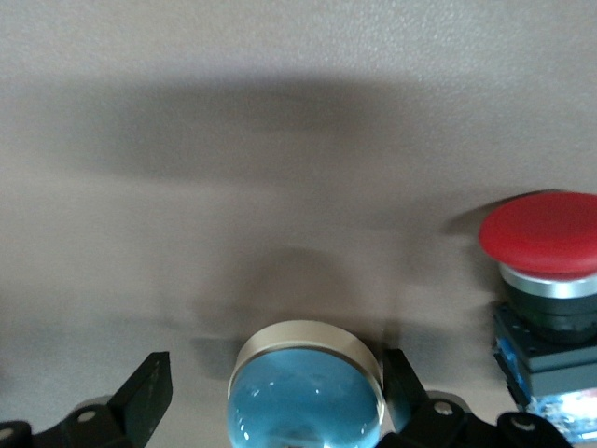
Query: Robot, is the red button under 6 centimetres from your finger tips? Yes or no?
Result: No.
